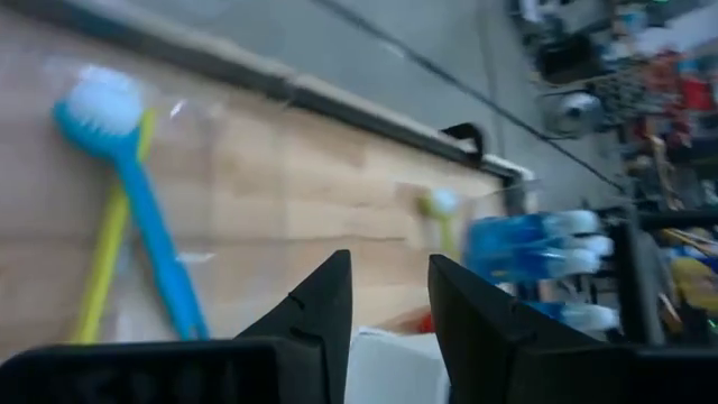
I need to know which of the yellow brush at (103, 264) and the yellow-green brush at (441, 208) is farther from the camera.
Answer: The yellow-green brush is deeper.
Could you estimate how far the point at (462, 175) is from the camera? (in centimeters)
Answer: The camera is 60 cm from the point at (462, 175).
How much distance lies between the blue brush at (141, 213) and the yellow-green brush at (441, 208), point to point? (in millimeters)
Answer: Approximately 348 mm.
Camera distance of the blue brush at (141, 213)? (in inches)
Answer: About 10 in.
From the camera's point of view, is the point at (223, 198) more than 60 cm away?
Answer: No.
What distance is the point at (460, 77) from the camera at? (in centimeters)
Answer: The point at (460, 77) sits about 256 cm away.
